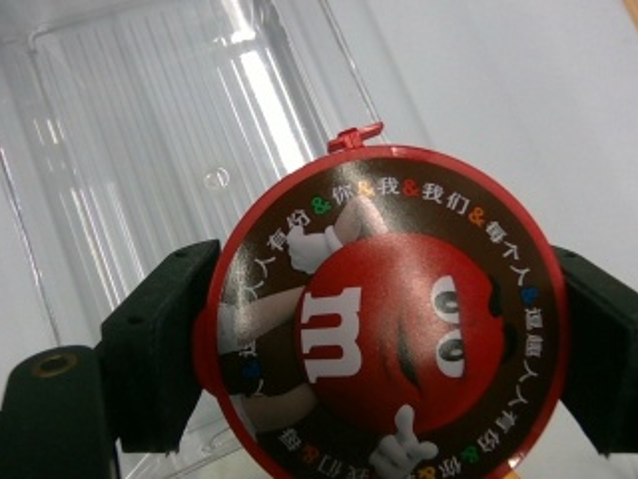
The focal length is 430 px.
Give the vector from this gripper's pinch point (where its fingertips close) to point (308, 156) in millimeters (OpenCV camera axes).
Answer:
(-19, -57, 154)

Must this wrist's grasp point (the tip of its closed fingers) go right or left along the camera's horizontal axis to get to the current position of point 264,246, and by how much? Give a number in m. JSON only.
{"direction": "left", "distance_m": 0.022}

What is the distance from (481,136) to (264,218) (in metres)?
0.24

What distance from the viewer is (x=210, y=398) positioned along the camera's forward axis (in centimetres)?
23.6

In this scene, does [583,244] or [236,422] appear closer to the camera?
[236,422]

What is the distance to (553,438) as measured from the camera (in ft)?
0.82

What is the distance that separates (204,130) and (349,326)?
218 mm

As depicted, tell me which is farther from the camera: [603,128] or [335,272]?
[603,128]

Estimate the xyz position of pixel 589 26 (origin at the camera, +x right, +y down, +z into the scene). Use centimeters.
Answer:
(19.5, -15.3, 30.4)

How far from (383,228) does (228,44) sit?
243 millimetres

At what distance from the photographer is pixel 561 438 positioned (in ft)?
0.82

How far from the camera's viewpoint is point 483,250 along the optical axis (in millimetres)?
75

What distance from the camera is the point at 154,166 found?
257 mm

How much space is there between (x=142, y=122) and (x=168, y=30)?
0.208 ft

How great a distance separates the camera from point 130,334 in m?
0.07

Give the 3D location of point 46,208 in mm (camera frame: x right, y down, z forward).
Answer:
(-153, -17, 248)

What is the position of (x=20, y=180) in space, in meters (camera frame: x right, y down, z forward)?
(-0.169, -0.033, 0.249)

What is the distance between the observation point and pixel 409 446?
0.07 metres

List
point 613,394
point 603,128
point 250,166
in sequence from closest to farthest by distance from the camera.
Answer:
point 613,394
point 250,166
point 603,128

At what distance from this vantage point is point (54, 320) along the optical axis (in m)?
0.24

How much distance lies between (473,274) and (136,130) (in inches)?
9.42

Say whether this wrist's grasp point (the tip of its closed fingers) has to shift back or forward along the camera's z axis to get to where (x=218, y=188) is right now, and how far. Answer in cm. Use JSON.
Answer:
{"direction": "forward", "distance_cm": 14.5}

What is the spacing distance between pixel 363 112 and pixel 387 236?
21.5 cm

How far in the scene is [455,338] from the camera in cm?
7.5

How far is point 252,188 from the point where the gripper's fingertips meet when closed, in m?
0.16

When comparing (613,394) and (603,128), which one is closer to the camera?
(613,394)

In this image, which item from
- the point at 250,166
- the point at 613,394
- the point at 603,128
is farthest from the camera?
the point at 603,128
